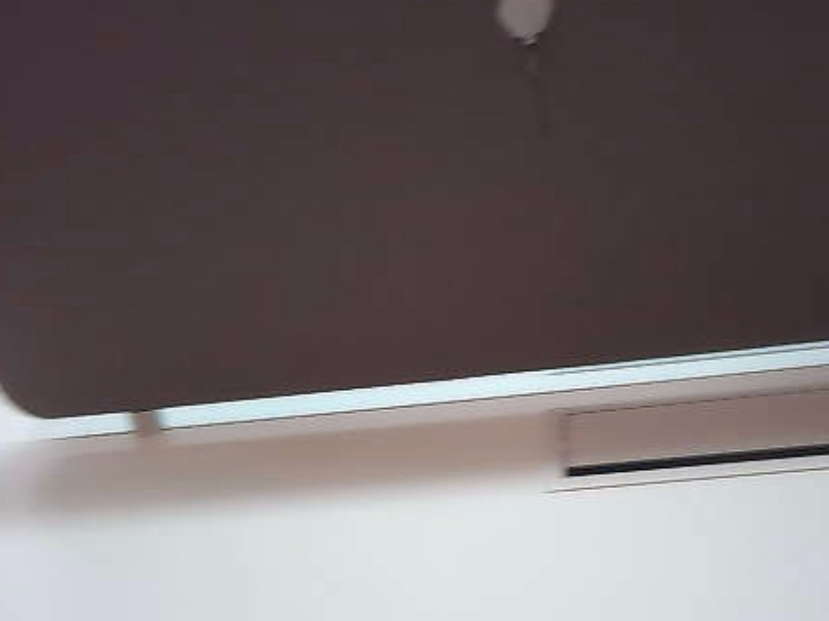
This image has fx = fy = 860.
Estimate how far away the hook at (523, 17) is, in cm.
51.6
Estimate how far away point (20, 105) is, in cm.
55.3
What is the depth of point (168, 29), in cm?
53.1
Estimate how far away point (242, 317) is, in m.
0.606
